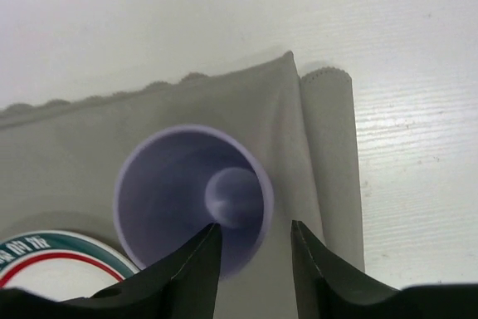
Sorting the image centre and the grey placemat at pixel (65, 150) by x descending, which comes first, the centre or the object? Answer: the centre
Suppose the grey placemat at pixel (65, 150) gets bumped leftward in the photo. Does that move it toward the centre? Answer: no
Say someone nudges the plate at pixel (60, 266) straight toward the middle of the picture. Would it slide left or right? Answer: right
